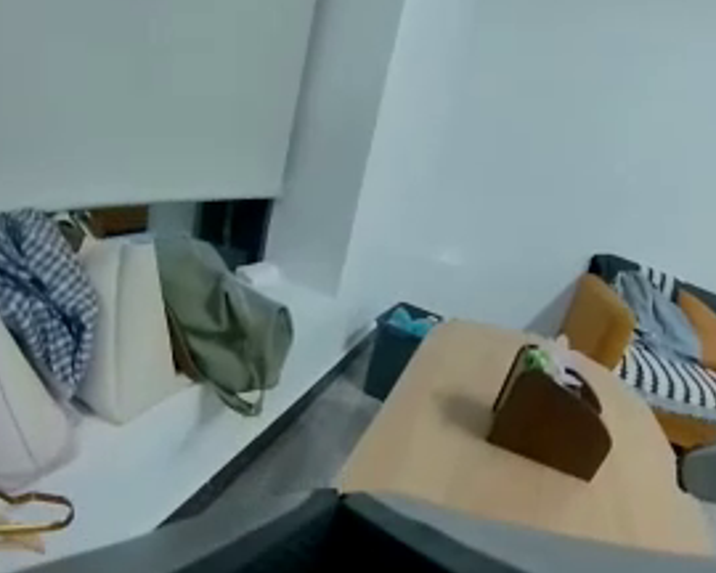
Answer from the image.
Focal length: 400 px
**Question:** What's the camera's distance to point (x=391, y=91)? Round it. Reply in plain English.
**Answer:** The camera sees point (x=391, y=91) at a depth of 94 centimetres.

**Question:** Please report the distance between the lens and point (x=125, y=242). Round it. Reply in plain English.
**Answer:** The camera depth at point (x=125, y=242) is 40 centimetres.

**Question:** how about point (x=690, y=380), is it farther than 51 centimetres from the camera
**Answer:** Yes.

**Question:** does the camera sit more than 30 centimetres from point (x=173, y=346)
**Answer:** Yes.

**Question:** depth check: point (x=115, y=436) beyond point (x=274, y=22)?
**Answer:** No.

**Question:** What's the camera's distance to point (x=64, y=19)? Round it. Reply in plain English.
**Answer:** The distance from the camera to point (x=64, y=19) is 38 centimetres.

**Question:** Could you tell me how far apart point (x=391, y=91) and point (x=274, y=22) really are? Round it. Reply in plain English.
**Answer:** Going straight from point (x=391, y=91) to point (x=274, y=22) covers 33 centimetres.

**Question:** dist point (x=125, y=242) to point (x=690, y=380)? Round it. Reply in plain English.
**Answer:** The estimated distance from point (x=690, y=380) to point (x=125, y=242) is 169 centimetres.

